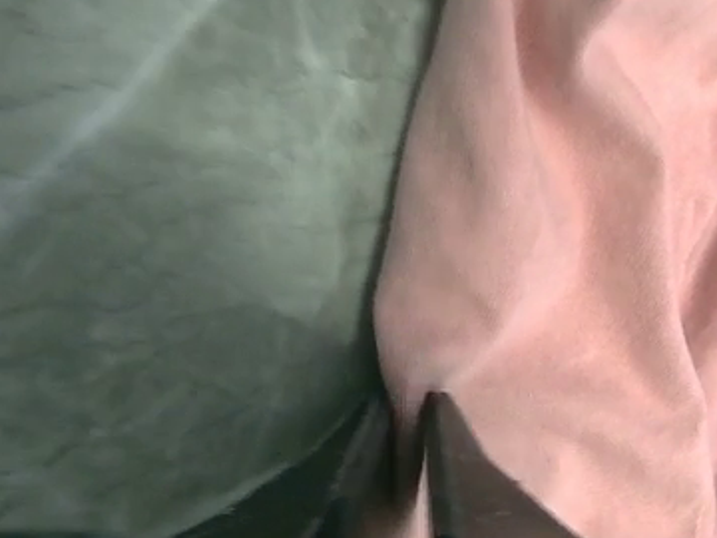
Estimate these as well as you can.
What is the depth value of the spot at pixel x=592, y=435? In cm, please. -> Roughly 17 centimetres.
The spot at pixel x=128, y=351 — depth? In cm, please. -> Estimated at 12 centimetres.
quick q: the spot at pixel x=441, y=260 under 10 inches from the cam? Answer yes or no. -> yes
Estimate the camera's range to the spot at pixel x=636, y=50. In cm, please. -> 14 centimetres.
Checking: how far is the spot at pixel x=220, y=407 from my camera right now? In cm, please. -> 13 centimetres or so.
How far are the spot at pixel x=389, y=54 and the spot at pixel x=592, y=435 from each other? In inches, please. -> Roughly 4 inches.
